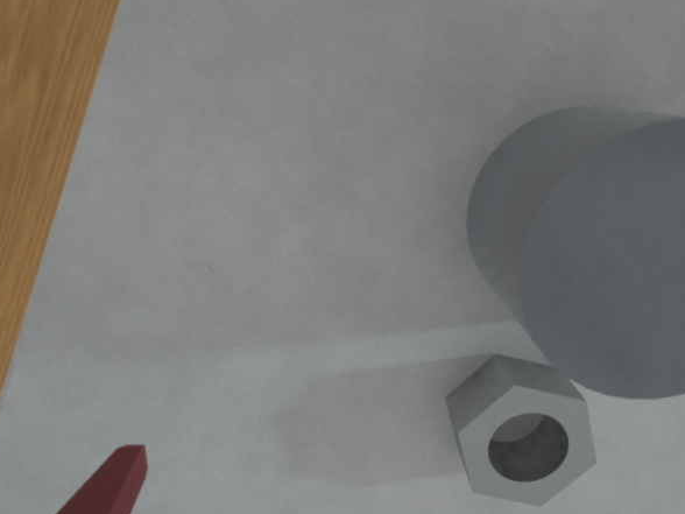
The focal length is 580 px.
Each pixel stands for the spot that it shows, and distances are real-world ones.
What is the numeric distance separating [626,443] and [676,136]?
10.3 cm

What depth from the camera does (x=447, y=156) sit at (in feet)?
0.46

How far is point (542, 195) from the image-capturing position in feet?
0.34

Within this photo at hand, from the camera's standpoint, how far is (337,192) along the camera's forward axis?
0.467 feet

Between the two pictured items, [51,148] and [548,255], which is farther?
[51,148]

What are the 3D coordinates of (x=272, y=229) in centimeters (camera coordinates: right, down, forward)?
(-1.8, -0.7, 14.5)

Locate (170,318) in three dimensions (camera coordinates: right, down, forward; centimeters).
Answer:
(-4.5, 1.6, 15.1)

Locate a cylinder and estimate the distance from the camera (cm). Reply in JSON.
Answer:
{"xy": [602, 245], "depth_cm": 10.4}

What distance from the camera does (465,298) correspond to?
5.97 inches

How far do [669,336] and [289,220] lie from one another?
0.09 metres

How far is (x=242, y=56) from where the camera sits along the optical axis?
0.434ft

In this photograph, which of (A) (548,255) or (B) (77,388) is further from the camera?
(B) (77,388)

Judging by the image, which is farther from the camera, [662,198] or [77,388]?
[77,388]

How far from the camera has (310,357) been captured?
15.6 cm

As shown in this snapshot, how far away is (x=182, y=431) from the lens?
0.530ft

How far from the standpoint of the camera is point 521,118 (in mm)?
138

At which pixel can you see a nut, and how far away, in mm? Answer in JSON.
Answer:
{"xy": [528, 456], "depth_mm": 157}

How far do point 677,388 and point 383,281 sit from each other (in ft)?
0.22
